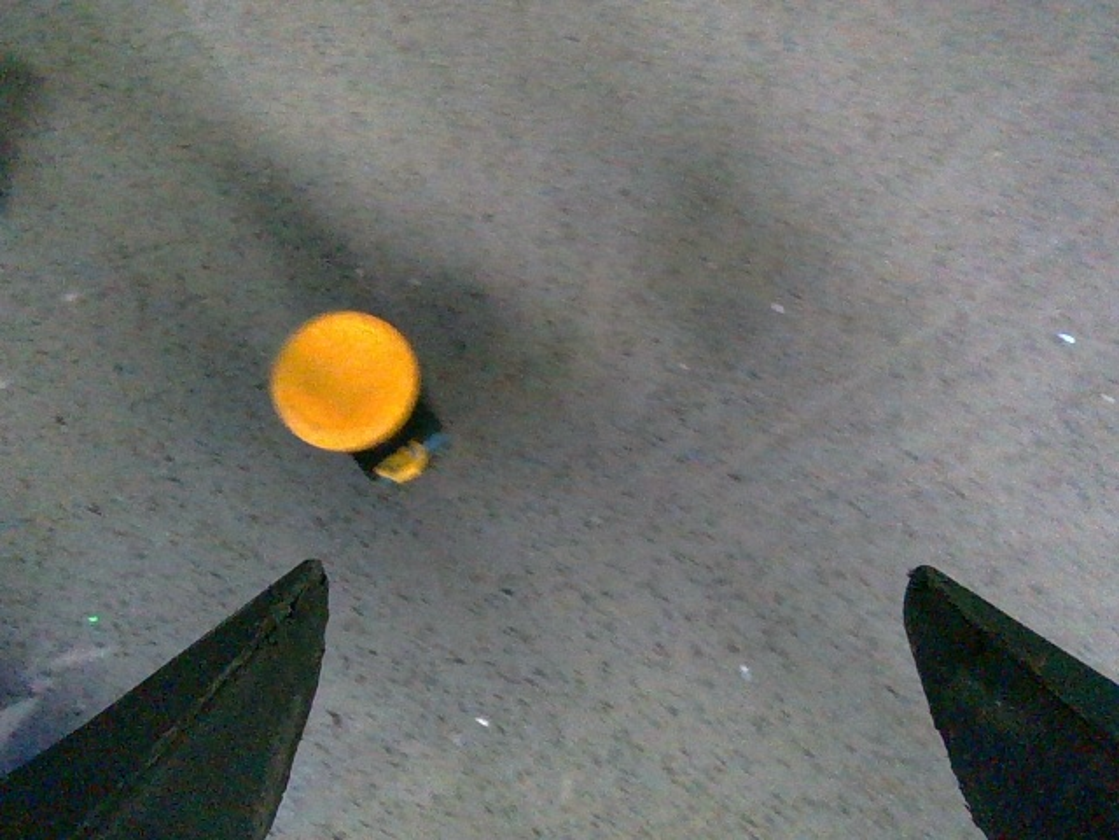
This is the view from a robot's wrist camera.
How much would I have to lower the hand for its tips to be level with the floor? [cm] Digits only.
14.4
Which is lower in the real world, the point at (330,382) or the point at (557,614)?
point at (557,614)
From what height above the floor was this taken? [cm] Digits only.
24.6
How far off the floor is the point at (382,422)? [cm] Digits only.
7.5
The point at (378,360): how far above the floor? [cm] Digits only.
7.6
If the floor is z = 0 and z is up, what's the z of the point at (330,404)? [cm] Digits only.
7.7
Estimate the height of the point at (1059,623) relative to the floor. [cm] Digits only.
0.0
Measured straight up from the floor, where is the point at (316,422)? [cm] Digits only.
7.7
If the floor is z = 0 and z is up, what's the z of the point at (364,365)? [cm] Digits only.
7.6
